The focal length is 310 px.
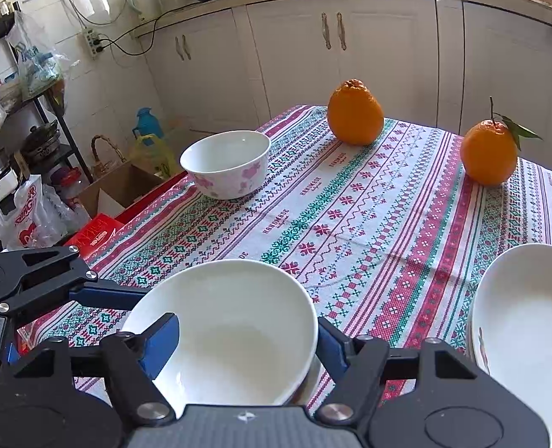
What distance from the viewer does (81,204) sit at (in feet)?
3.13

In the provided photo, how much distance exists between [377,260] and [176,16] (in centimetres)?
153.7

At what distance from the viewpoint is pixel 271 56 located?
116.3 centimetres

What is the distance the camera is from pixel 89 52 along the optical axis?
128.2cm

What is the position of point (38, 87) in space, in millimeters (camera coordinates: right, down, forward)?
(-898, -562, 867)

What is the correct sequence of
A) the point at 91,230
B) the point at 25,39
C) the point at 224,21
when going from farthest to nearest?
the point at 224,21 > the point at 25,39 > the point at 91,230

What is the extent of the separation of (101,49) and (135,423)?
184.4 cm

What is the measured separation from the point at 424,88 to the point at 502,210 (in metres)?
0.78

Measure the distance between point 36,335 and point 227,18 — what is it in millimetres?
1352

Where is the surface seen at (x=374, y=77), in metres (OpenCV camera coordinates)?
(0.356, -0.519, 0.981)

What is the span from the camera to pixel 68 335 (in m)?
0.24

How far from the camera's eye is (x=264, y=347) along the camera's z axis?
0.15 m

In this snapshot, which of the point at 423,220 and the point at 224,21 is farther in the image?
the point at 224,21

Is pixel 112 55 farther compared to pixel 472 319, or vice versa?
pixel 112 55

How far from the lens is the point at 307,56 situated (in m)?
1.07

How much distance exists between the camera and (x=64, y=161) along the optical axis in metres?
1.21

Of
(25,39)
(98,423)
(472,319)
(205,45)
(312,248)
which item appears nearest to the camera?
(98,423)

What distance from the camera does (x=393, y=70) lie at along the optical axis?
920 mm

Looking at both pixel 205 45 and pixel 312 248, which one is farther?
pixel 205 45

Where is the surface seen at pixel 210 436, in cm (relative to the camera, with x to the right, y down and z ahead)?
(-1.1, 3.8, 4.6)

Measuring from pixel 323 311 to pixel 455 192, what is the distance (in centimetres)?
22.6

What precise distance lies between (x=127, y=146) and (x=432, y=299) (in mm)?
1827

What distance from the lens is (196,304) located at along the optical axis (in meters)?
0.17
